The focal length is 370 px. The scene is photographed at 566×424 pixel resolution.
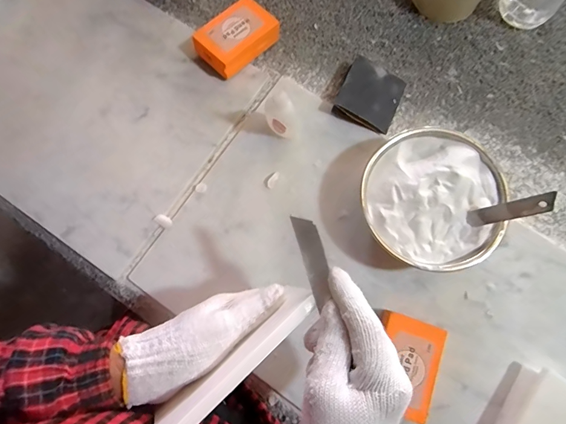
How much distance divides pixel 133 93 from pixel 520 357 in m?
0.536

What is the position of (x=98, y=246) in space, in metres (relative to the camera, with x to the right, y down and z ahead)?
(-0.211, 0.039, 0.421)

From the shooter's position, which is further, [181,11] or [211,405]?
[181,11]

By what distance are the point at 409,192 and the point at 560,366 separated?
0.243 m

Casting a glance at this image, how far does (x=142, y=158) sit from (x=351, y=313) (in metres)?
0.316

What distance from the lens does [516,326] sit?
0.395 metres

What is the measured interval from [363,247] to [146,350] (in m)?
0.246

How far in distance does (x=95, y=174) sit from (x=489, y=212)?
433 mm

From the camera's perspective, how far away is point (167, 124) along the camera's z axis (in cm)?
45.1

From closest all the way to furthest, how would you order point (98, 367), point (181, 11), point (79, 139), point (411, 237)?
point (98, 367), point (411, 237), point (79, 139), point (181, 11)

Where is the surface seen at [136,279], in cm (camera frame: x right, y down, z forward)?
(-16.4, 7.7, 41.3)

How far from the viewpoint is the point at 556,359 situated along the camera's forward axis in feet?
1.263

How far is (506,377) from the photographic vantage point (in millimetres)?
389

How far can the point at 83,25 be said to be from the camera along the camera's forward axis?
481 millimetres

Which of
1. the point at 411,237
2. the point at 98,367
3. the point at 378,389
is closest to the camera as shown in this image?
the point at 378,389

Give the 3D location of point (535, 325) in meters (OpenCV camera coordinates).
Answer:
(0.272, 0.123, 0.395)

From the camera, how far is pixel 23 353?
254 mm

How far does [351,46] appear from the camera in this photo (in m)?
0.478

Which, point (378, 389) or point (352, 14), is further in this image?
point (352, 14)

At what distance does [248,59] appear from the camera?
0.454 metres

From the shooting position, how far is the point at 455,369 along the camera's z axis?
0.390 meters

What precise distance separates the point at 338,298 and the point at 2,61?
520mm

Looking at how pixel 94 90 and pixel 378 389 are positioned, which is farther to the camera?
pixel 94 90
